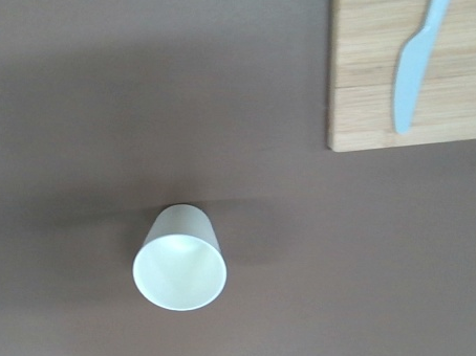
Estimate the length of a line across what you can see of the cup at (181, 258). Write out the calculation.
Actual size ≈ 7.6 cm
Endpoints: (145, 239), (224, 281)
Size in pixels = √((224 − 145)² + (281 − 239)²) = 89 px
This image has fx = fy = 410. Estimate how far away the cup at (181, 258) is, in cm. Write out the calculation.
Distance = focal length × actual size / size in pixels = 410 × 7.6 / 89 = 35.0 cm
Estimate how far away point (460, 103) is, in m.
0.33
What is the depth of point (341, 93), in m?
0.33
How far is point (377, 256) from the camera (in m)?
0.42
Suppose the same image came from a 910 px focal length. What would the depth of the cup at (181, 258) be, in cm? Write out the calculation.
Distance = focal length × actual size / size in pixels = 910 × 7.6 / 89 = 77.7 cm
